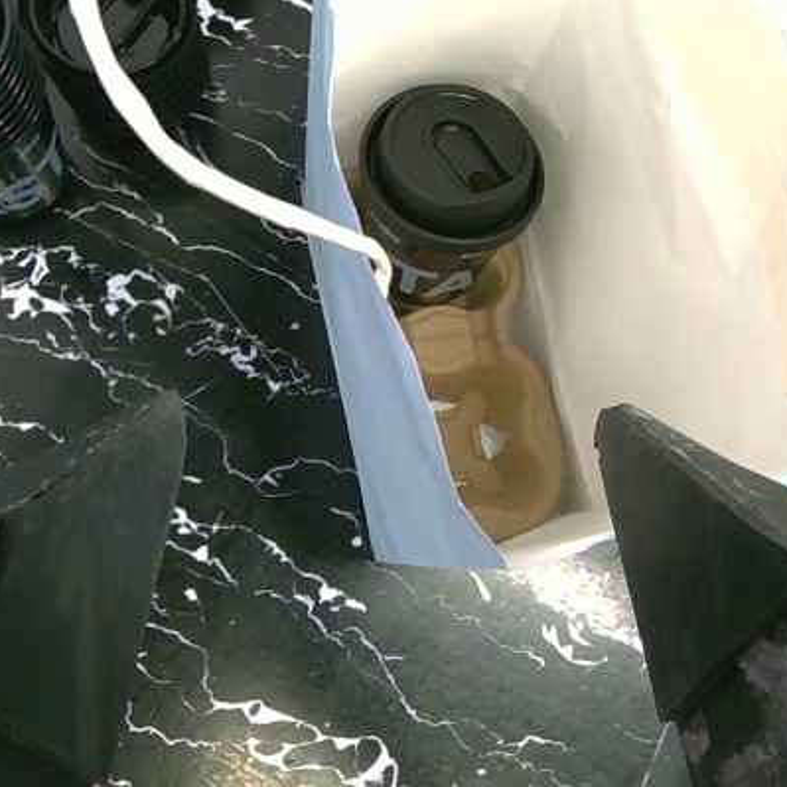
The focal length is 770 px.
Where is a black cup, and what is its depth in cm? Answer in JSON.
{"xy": [448, 156], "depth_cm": 35.1}
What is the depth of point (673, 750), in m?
0.110
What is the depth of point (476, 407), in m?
0.426
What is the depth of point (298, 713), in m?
0.392
